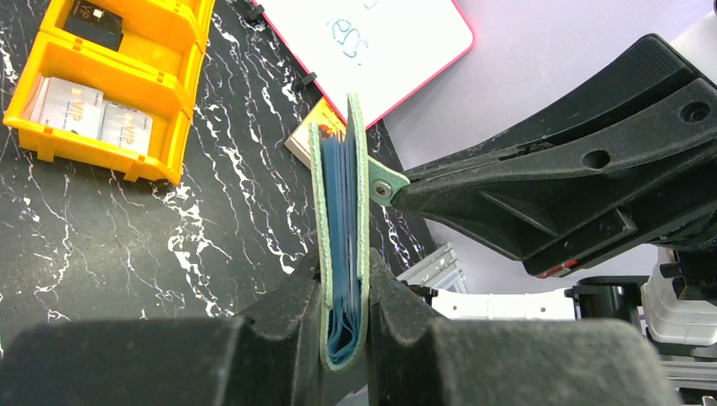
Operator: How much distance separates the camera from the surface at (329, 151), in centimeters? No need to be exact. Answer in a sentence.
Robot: Relative to the camera, the surface at (329, 151) sits at a depth of 11 cm.
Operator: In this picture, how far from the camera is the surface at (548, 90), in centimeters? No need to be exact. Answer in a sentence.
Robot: Measured from the camera, the surface at (548, 90) is 64 cm away.
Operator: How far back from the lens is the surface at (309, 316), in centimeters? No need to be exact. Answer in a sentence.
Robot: The surface at (309, 316) sits 8 cm from the camera.
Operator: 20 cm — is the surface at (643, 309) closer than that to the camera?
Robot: No
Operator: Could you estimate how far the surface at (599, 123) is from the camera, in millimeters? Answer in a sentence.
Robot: The estimated depth of the surface at (599, 123) from the camera is 148 mm.
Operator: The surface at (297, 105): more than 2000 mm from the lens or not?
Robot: No
